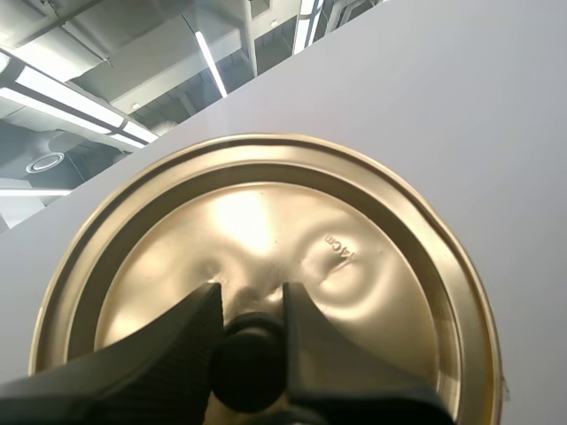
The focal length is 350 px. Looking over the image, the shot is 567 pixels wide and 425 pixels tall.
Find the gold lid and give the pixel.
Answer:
[283,240]

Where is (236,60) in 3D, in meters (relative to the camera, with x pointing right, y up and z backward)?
(-0.418, 1.196, -2.717)

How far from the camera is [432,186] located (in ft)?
1.048

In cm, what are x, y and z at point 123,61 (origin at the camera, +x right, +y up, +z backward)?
(-104.4, 94.4, -214.6)

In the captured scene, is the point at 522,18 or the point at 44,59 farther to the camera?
the point at 44,59

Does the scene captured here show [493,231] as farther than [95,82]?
No

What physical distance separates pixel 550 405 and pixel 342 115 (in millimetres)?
299

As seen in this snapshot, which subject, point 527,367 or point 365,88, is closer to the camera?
point 527,367

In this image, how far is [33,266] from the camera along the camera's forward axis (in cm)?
33.8

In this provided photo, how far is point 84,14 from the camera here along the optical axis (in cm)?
172.2

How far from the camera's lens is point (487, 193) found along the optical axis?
0.312 meters

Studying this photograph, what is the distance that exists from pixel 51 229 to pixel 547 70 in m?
0.524

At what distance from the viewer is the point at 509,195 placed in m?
0.310

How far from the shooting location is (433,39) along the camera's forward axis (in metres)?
0.367

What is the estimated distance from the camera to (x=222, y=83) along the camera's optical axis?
2.674 metres

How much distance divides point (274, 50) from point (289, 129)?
261.5 cm

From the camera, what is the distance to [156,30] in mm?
2040

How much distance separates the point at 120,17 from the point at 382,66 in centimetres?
199.4
